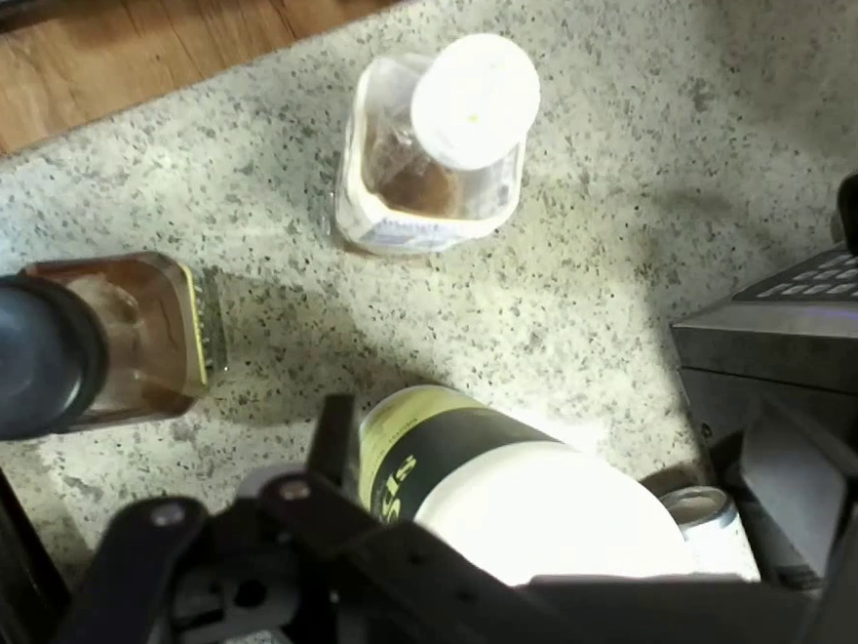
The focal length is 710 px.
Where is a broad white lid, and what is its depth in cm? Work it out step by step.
Position in the image: (478, 89)
Edge pixels: (434, 157), (519, 47)
Span in pixels = sqrt((519 - 434)**2 + (157 - 47)**2) = 139 px
Actual span ~ 3.6 cm
Depth = focal length * actual span / span in pixels = 710 * 3.6 / 139 = 18.4 cm
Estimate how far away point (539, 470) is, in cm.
21.5
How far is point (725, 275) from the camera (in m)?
0.439
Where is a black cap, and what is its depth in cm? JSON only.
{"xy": [10, 349], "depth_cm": 16.7}
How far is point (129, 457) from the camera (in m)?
0.378
